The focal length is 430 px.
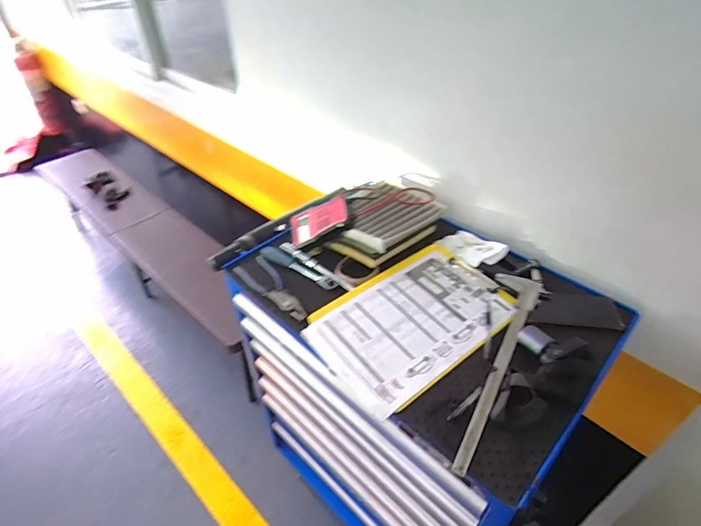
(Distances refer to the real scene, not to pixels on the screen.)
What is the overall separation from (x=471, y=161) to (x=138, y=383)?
1570mm

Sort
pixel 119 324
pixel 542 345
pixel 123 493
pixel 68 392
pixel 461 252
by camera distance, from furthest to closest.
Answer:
pixel 119 324 → pixel 68 392 → pixel 123 493 → pixel 461 252 → pixel 542 345

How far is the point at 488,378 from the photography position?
0.66 m

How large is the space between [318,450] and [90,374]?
1215 mm

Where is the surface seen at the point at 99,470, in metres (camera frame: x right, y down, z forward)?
(-0.888, 0.735, 1.512)

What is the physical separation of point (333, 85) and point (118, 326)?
63.06 inches

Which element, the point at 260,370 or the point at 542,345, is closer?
the point at 542,345

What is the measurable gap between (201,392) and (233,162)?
948 millimetres

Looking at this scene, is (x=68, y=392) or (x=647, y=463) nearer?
(x=647, y=463)

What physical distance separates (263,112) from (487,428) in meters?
1.10

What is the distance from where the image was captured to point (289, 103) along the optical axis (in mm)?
1198

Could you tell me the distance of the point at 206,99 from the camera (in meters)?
1.53

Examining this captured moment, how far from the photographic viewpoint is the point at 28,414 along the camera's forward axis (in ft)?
5.21

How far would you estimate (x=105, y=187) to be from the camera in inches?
80.71

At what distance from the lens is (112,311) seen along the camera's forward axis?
81.41 inches

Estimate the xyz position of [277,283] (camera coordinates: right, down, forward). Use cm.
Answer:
(-14.3, 4.1, 83.8)

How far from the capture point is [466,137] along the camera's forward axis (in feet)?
2.66

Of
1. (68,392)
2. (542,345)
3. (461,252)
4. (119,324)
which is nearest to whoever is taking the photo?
(542,345)

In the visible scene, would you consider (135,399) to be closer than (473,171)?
No

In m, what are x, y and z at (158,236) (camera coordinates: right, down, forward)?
(-0.839, -0.117, 1.865)

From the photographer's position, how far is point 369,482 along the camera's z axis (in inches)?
36.02

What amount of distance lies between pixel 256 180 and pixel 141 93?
0.78 m

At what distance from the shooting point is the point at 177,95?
5.436 feet
